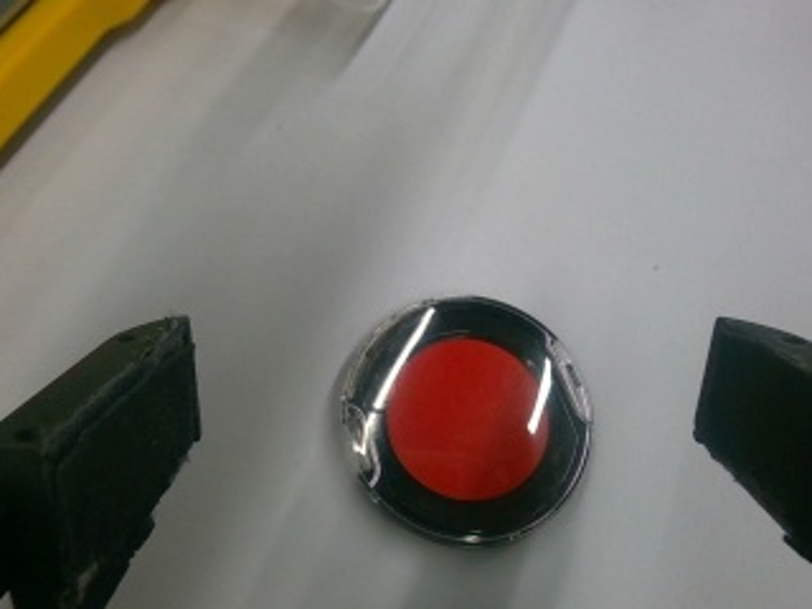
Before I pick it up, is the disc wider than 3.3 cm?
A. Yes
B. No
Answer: A
